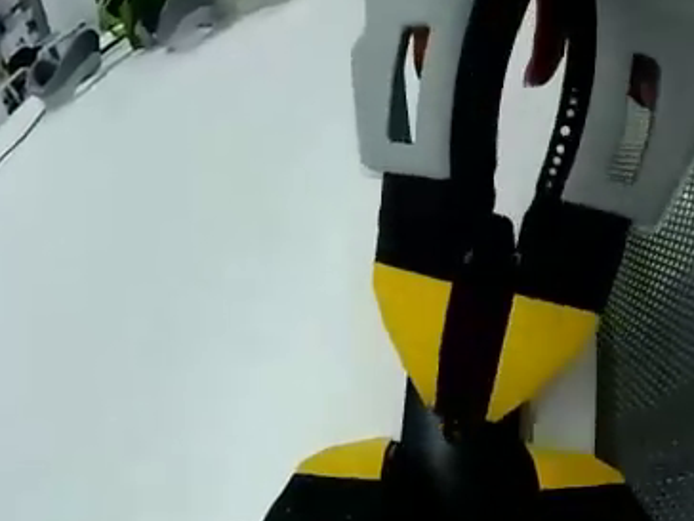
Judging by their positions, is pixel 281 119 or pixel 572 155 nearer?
pixel 572 155

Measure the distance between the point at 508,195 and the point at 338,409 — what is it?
12.8cm

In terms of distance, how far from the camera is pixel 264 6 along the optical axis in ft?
1.67

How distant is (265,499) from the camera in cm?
12.8

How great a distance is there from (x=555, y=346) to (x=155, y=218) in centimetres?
23.6

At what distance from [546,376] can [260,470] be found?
0.11 m

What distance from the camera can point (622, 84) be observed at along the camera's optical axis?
2.32 inches

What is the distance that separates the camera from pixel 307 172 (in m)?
0.23

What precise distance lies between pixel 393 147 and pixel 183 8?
0.50 metres

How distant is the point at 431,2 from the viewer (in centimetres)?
7.2

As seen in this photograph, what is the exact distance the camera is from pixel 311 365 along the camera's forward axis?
0.16 meters

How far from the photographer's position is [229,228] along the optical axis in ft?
0.71

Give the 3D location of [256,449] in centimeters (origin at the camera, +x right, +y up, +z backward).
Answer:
(-3.8, -7.0, -14.0)

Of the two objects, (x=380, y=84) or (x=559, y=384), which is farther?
(x=559, y=384)

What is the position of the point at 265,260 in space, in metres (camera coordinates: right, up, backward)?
(-0.040, 0.000, -0.195)

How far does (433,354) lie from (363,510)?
1.85 inches

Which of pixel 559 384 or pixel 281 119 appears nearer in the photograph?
pixel 559 384

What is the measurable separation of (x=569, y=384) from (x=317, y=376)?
0.10 m

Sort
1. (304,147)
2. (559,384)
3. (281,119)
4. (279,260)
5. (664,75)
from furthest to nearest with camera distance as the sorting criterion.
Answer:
(281,119), (304,147), (279,260), (559,384), (664,75)

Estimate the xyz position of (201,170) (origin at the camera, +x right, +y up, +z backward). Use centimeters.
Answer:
(-10.2, 5.7, -25.7)

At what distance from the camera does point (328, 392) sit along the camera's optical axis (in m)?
0.15

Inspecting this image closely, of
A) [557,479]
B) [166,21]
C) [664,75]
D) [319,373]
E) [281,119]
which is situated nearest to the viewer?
[664,75]

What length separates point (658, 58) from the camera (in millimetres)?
52
